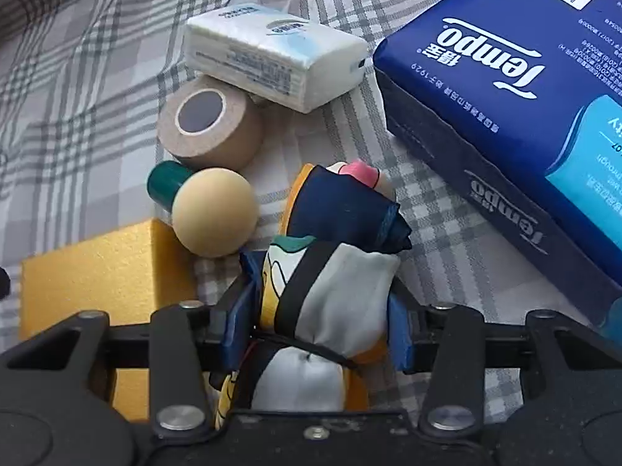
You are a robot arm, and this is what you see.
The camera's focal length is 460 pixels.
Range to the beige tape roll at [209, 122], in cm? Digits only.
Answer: 21.4
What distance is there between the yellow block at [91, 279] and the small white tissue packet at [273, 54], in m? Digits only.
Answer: 0.125
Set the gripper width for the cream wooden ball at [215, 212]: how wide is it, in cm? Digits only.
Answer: 3.6
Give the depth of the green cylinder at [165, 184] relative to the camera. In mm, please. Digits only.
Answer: 208
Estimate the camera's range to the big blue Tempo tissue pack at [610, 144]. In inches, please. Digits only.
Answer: 4.7
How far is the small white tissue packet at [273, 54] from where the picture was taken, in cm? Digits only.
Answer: 18.9
